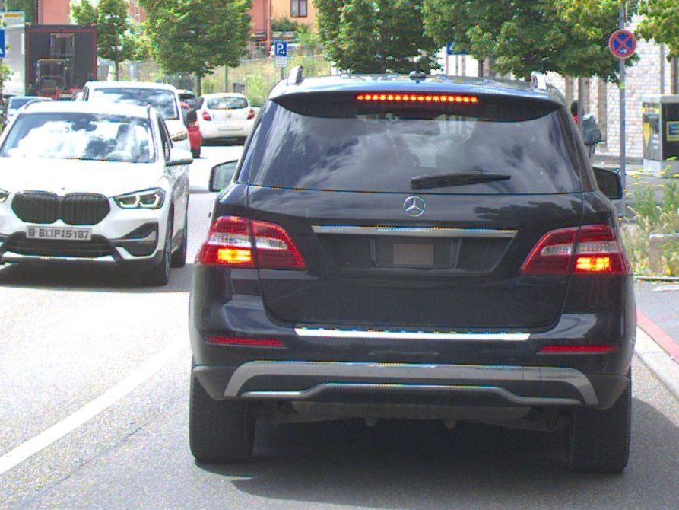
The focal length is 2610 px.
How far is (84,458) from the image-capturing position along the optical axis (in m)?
11.8

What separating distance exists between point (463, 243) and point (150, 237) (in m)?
12.8

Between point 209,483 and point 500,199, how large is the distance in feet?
5.90

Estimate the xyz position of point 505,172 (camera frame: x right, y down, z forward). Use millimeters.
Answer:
(682, -337, 10702)

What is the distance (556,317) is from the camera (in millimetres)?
10319

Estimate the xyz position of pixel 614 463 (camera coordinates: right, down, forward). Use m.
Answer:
(1.14, 0.86, 10.82)

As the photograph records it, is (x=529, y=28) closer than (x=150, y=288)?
No

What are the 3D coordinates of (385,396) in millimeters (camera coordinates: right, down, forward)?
(181, 551, 10218)

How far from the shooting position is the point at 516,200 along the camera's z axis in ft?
33.9

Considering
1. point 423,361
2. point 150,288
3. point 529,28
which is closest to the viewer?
point 423,361

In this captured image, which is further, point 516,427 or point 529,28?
point 529,28

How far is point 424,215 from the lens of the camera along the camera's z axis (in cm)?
1037

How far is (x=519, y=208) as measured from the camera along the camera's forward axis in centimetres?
1034

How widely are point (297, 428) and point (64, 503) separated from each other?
1.25 metres

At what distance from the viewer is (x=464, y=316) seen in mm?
10346

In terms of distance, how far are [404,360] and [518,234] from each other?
0.68 m

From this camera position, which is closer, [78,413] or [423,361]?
[423,361]

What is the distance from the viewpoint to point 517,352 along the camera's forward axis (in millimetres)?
10242

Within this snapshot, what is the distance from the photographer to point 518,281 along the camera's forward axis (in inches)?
409

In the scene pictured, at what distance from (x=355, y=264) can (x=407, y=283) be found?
0.74 feet

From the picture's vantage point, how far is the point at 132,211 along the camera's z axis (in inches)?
894

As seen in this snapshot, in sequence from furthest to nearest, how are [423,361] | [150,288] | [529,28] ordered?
[529,28] > [150,288] > [423,361]

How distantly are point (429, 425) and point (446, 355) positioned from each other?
0.55 m
